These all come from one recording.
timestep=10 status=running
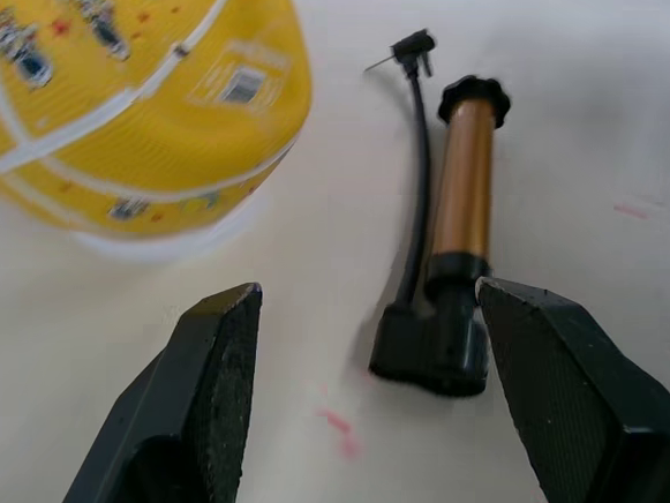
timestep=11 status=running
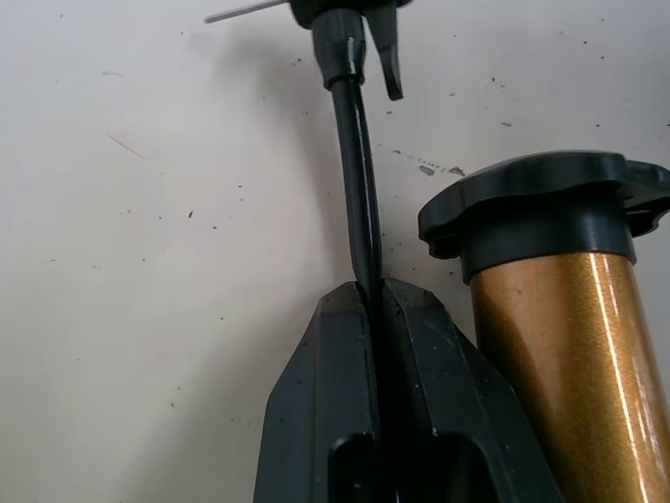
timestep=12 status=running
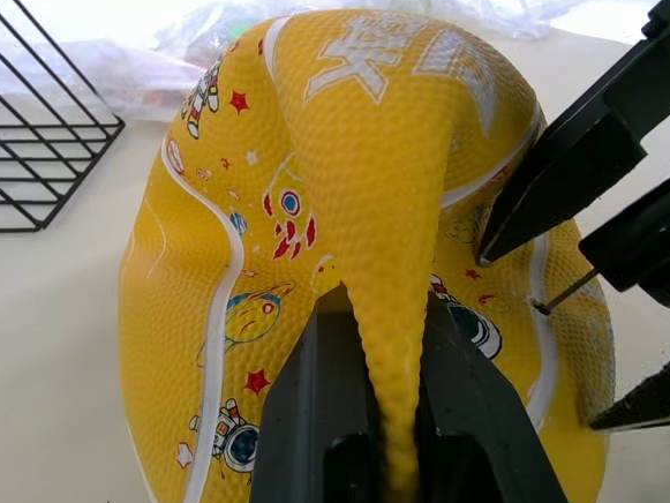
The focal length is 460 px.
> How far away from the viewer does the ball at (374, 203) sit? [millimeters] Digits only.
65
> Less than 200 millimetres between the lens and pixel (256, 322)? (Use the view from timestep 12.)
yes
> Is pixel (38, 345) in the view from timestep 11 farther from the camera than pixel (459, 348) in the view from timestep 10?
no
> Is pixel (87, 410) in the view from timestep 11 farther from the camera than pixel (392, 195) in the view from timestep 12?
yes
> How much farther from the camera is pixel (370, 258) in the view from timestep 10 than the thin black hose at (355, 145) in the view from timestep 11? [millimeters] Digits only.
128
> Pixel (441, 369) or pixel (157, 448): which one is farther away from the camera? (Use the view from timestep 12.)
pixel (157, 448)
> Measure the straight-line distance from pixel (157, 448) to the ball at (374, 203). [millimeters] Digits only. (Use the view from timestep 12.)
82
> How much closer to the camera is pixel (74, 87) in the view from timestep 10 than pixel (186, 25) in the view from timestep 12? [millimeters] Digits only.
358
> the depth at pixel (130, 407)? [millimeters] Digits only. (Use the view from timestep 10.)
60
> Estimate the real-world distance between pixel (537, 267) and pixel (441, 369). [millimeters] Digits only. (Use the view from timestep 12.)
99
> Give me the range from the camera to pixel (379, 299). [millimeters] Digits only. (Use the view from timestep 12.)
63
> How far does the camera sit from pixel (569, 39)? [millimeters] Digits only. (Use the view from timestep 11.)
140
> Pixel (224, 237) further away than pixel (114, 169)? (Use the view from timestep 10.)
yes
